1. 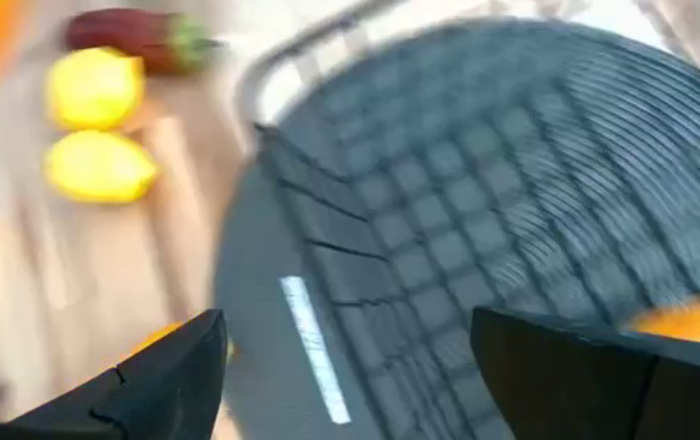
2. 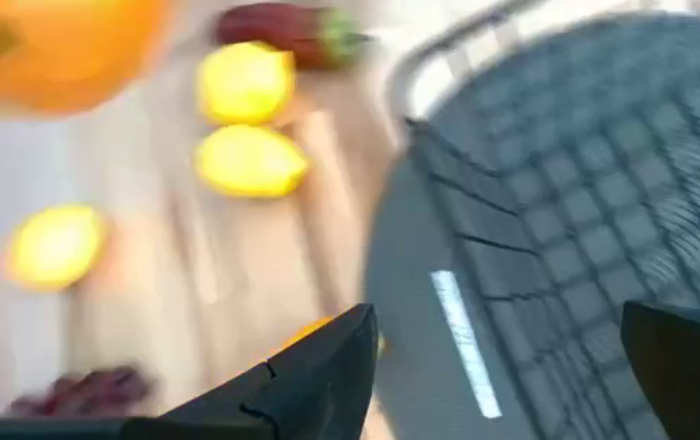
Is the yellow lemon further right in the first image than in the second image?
no
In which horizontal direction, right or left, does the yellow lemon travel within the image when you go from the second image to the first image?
left
